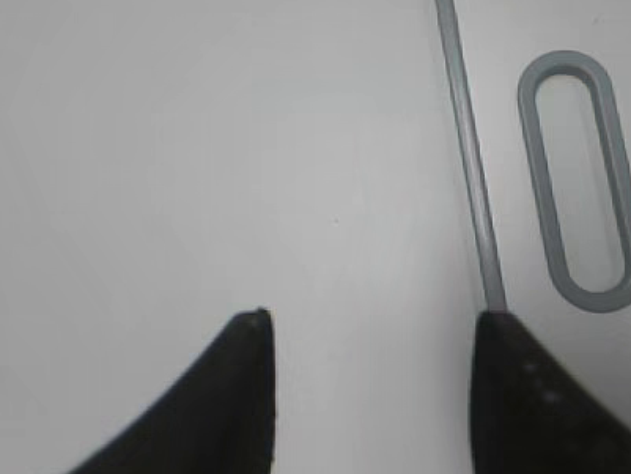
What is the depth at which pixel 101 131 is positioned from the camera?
14.79 inches

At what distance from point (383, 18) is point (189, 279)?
15.1 centimetres

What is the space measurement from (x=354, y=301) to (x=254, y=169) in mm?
77

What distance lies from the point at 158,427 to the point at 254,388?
0.020 m

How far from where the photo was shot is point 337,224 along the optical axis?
351mm

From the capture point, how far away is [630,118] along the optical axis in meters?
0.323

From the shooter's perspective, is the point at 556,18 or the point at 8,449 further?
the point at 8,449

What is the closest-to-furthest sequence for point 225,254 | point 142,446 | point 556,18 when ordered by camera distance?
1. point 142,446
2. point 556,18
3. point 225,254

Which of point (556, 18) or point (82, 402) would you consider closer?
point (556, 18)

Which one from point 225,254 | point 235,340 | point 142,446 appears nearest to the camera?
point 142,446

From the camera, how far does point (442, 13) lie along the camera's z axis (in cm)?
34.0

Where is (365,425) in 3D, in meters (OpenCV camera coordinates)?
(0.022, 0.082, 0.345)

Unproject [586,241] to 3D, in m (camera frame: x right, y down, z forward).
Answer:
(0.116, 0.002, 0.328)

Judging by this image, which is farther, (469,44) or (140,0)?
(140,0)

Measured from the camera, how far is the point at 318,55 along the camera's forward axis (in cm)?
35.7

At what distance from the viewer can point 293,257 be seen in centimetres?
35.5

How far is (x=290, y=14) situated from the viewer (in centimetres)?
36.0

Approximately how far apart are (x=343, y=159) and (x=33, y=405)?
182mm

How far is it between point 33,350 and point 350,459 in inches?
6.12

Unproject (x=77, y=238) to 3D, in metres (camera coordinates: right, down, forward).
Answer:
(-0.112, 0.000, 0.375)

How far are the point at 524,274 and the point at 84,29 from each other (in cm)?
24.1

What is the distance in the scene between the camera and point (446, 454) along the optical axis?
0.338m

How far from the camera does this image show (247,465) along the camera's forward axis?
103 mm
